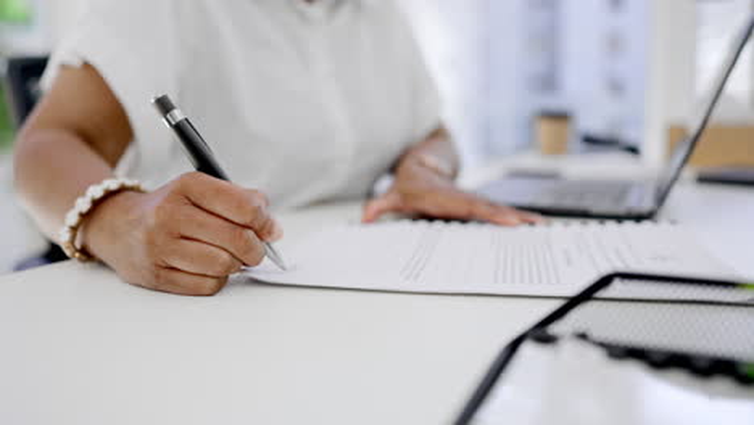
Input: Could you estimate how far the black pen is from the camera?
Output: About 0.542 m
Input: Report the depth value at the white paper document @ (488, 255).
Output: About 0.590 m
Input: Depth estimate for the surface at (289, 290), please.
Output: About 0.542 m
